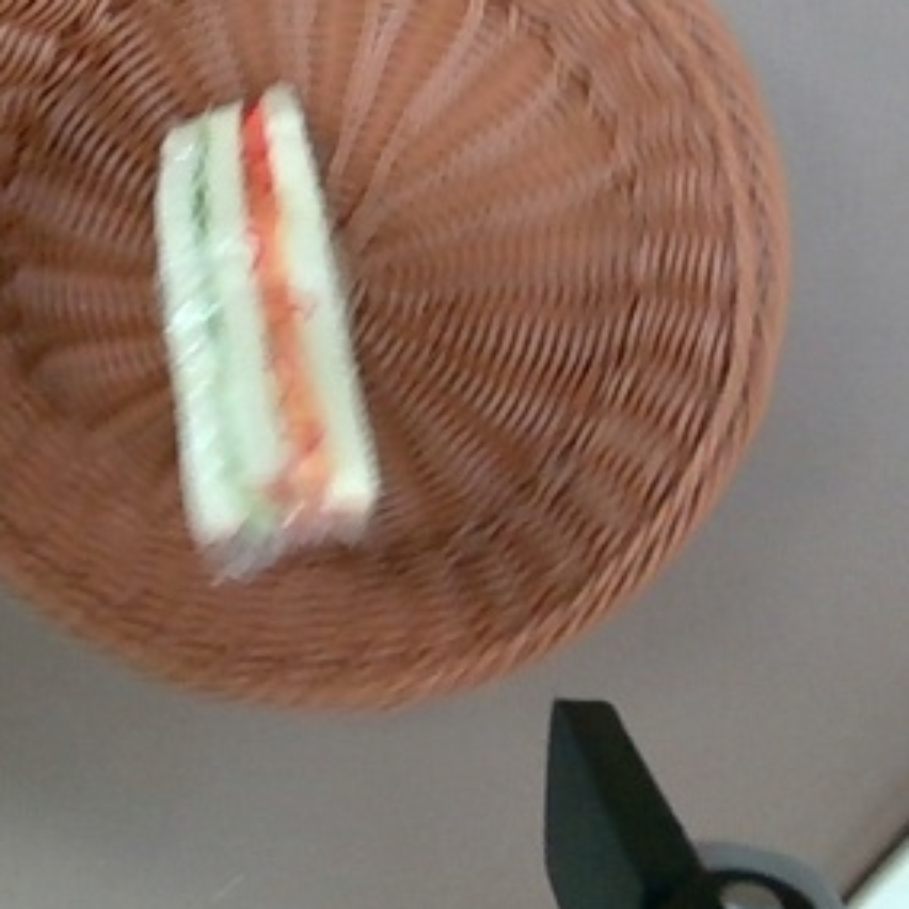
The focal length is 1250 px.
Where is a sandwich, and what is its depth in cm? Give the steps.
Position in the image: (260, 350)
Endpoints: (167, 350), (346, 315)
Apparent size = sqrt((346 - 167)**2 + (350 - 315)**2) = 182 px
Actual size ~ 5.2 cm
Distance = focal length * actual size / apparent size = 1250 * 5.2 / 182 = 35.7 cm
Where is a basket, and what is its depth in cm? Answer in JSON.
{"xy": [596, 174], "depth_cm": 41.3}
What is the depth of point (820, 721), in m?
0.473
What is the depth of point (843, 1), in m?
0.401
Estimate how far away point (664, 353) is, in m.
0.411
